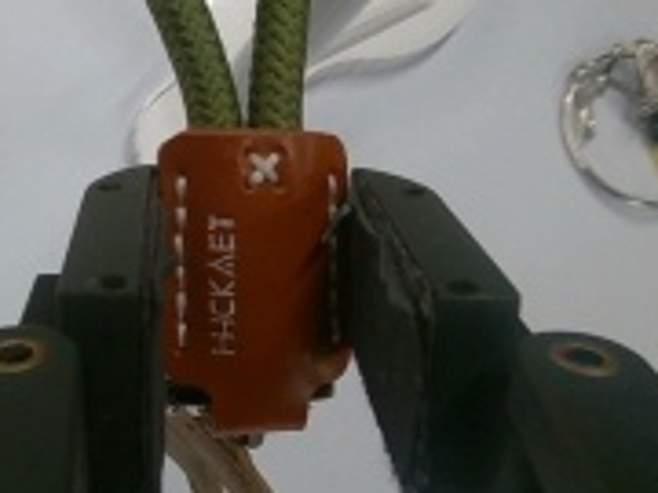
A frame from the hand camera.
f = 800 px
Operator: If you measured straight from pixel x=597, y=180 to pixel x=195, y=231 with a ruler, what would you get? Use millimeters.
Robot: 352 mm
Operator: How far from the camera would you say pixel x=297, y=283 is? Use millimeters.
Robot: 101 mm
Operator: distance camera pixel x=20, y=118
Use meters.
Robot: 0.299 m
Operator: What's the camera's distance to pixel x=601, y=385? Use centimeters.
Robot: 7.5 cm
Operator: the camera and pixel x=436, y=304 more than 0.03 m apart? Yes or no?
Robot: yes
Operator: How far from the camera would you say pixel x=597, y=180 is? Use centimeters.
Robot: 41.7 cm
